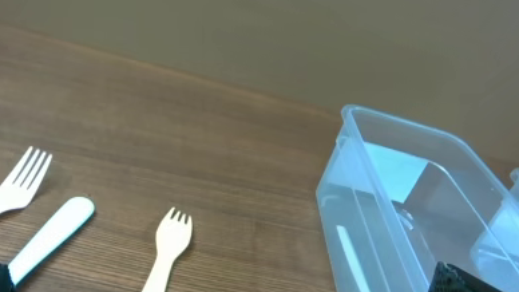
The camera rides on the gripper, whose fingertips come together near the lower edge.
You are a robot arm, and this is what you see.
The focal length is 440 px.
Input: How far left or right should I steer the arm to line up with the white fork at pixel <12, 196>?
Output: left: 0.159 m
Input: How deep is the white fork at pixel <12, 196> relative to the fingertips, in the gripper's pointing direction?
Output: approx. 0.203 m
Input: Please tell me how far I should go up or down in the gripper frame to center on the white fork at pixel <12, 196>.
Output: down: 0.117 m
